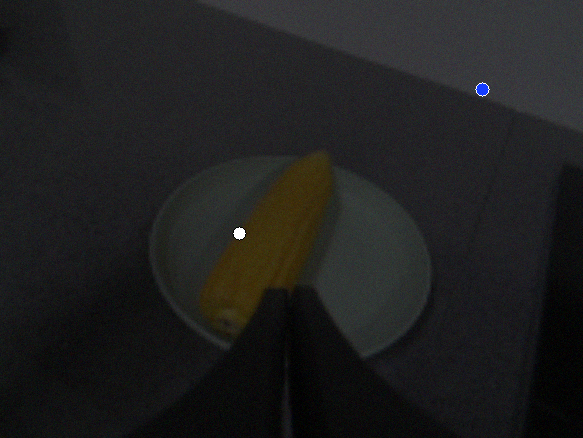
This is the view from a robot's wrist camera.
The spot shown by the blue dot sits 576mm from the camera.
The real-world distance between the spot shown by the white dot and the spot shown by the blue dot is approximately 417mm.
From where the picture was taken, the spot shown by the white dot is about 311mm away.
